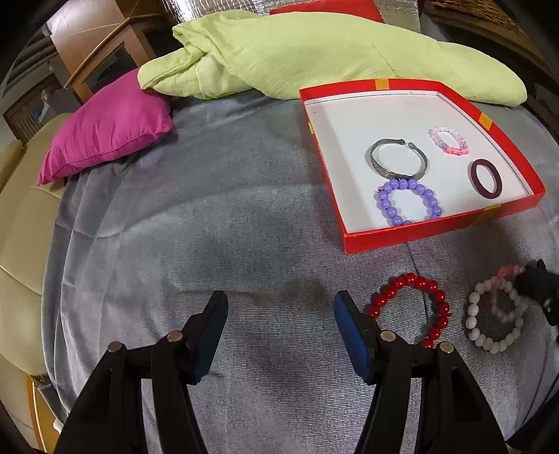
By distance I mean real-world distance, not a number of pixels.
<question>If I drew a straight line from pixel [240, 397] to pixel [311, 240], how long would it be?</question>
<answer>13.9 cm</answer>
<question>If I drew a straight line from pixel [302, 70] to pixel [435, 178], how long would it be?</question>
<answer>26.6 cm</answer>
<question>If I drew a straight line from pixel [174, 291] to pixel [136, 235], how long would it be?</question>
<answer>13.0 cm</answer>
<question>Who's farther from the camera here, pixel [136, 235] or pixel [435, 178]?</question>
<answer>Pixel [136, 235]</answer>
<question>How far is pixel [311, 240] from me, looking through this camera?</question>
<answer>17.6 cm</answer>
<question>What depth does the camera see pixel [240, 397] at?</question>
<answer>12.5 cm</answer>
